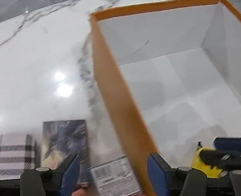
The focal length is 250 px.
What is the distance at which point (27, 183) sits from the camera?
88 millimetres

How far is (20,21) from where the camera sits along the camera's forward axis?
1.490ft

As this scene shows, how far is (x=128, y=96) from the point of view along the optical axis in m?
0.231

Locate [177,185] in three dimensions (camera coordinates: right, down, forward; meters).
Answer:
(0.025, 0.038, 0.102)

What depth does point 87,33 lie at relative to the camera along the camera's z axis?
17.28 inches

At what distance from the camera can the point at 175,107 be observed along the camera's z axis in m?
0.358

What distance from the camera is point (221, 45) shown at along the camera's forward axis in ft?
1.258

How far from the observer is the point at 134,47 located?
0.369m

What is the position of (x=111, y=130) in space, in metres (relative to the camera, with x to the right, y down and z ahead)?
(-0.013, 0.044, 0.333)

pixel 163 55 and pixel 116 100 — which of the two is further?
pixel 163 55

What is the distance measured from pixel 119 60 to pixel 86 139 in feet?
0.464

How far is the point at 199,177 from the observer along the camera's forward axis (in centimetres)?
9.4

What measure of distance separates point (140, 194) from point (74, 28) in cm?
32.4

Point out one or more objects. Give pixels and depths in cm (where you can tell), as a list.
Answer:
- tape measure (211, 172)
- barcoded packet (115, 179): 24.8 cm
- plaid case (14, 155): 27.9 cm
- dark printed box (63, 140): 29.4 cm
- orange-rimmed box (128, 107): 23.9 cm

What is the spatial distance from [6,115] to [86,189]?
0.159 m

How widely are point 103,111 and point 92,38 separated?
10.1cm

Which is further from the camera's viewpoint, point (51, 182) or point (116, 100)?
point (116, 100)

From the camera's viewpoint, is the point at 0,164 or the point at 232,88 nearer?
the point at 0,164
